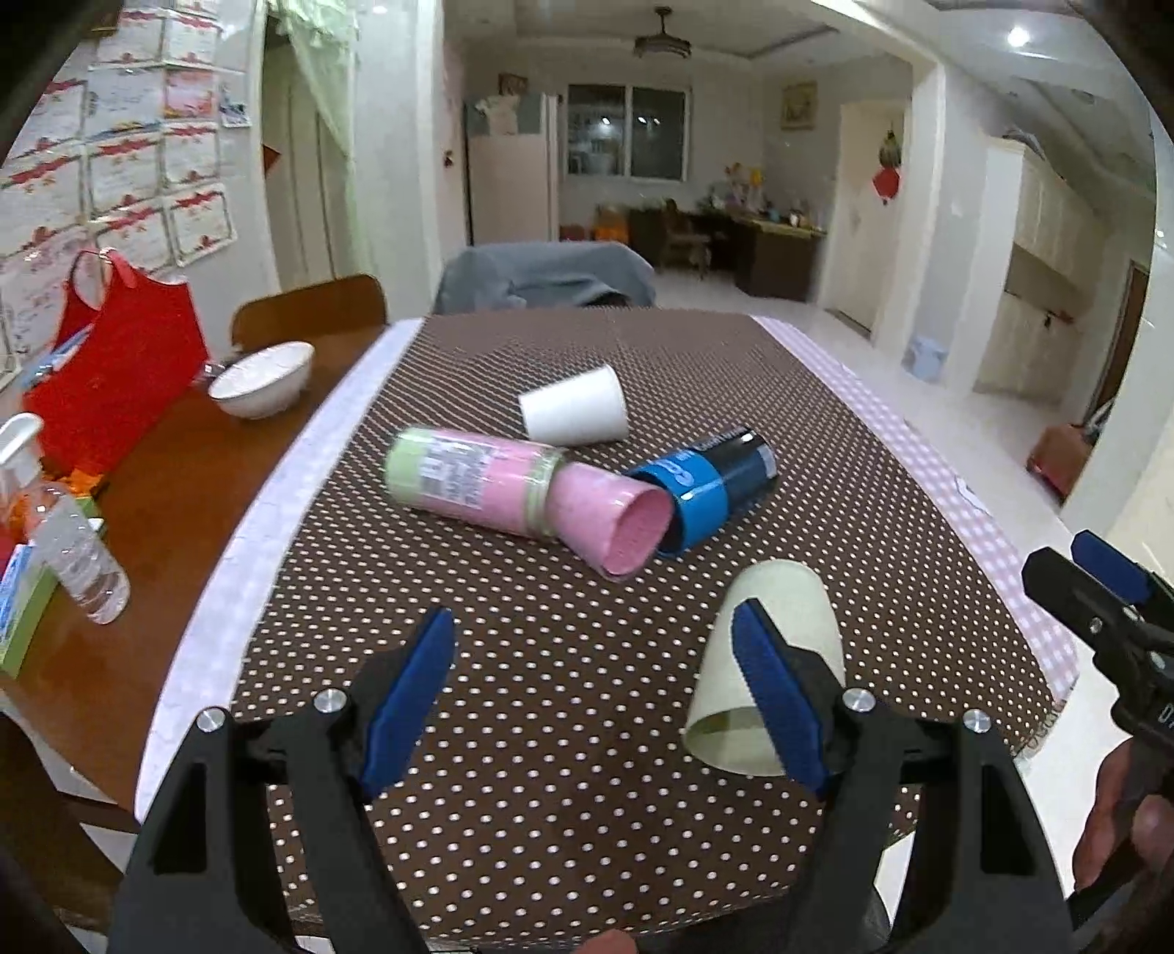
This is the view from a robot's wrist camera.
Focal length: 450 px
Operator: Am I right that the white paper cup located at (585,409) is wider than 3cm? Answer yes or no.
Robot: Yes.
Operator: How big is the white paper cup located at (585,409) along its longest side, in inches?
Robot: 3.5in.
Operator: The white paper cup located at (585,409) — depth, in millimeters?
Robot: 383mm.
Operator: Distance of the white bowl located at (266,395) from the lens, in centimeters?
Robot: 45.7cm.
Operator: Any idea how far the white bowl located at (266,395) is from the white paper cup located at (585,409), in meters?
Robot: 0.415m.
